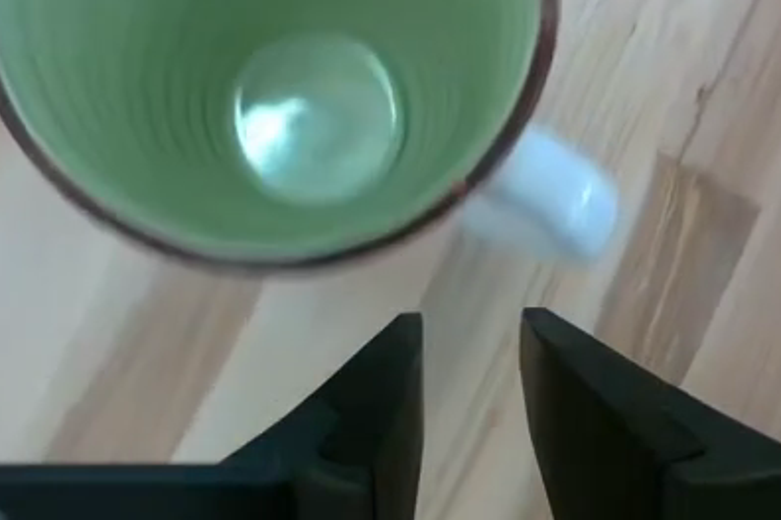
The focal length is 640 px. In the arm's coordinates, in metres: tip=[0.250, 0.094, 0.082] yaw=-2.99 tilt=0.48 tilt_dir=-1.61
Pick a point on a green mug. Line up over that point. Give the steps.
Green mug: at (263, 54)
Spot straight below the gripper: (416, 324)
Offset right in the picture ~ -0.045 m
Offset up in the picture ~ 0.076 m
Picture right, in the arm's axes = (cos(yaw), sin(yaw)) = (cos(-2.99), sin(-2.99)) = (-0.989, -0.151)
Picture up, in the arm's axes = (-sin(yaw), cos(yaw)) = (0.151, -0.989)
Move = offset right * picture right + offset up * picture up = -0.045 * (-0.989, -0.151) + 0.076 * (0.151, -0.989) = (0.056, -0.068) m
Target = tip + move = (0.250, 0.094) + (0.056, -0.068) = (0.306, 0.026) m
Distance to move = sqrt(0.056**2 + (-0.068)**2) = 0.088 m
Lined up before moving (within 0.02 m)? 0.088 >= 0.02, so no
